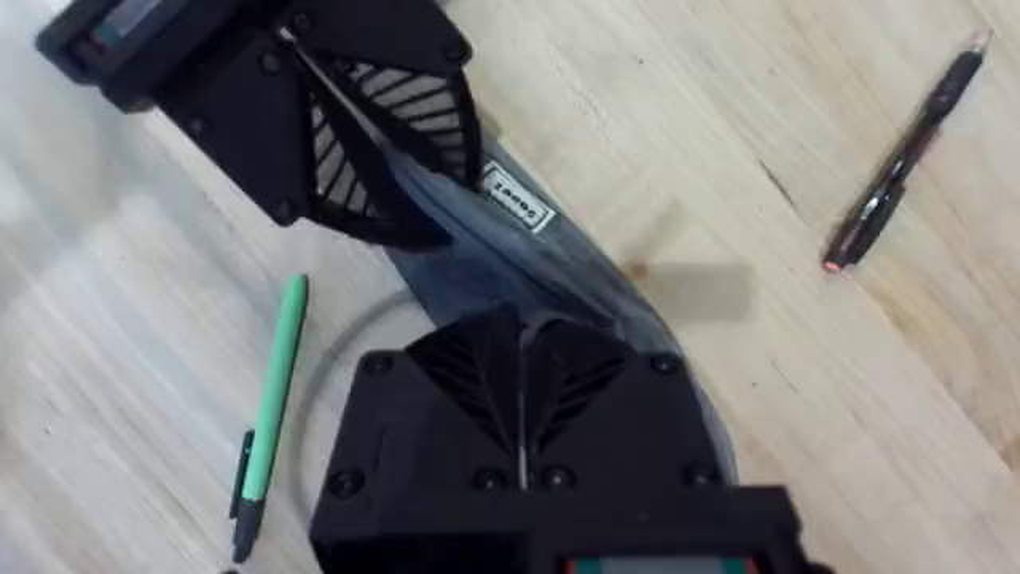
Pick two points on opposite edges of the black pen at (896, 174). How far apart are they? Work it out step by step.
True size ~ 14.9 cm
Opposite edges: (830, 271), (989, 39)
Size in pixels = sqrt((989 - 830)**2 + (271 - 39)**2) = 281 px
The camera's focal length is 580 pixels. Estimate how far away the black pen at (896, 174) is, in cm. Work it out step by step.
Depth = focal length * true size / size in pixels = 580 * 14.9 / 281 = 30.8 cm
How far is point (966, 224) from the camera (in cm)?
30.2
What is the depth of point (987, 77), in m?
0.302
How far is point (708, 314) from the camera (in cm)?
29.9
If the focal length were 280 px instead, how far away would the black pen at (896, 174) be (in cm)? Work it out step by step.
Depth = focal length * true size / size in pixels = 280 * 14.9 / 281 = 14.8 cm
